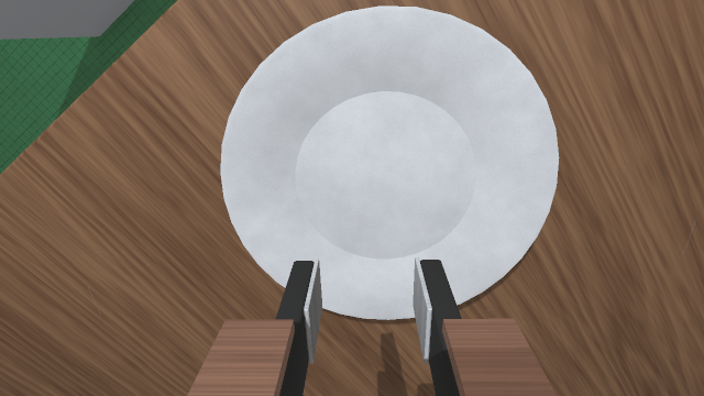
In this image, the depth of the plate @ column 389, row 157 is roughly 0.247 m.
Measured in 3D, the distance from the plate @ column 389, row 157 to the spot at pixel column 289, row 176 is 0.070 m.
The range from the camera to the spot at pixel column 598, row 267 is 0.281 m.
